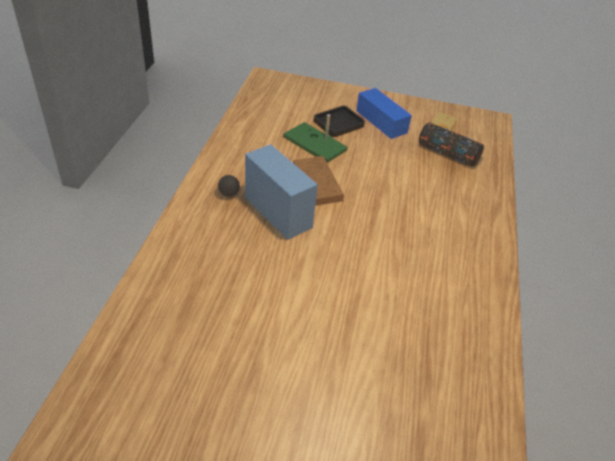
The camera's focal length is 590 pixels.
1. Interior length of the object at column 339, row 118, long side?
8.4 cm
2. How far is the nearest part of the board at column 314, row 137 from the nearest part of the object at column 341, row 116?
1.3 cm
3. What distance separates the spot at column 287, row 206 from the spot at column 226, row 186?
15.7 cm
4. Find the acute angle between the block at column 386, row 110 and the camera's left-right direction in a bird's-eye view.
56°
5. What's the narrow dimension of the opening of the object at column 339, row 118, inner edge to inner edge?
7.1 cm
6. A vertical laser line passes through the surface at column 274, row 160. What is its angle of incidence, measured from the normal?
0°
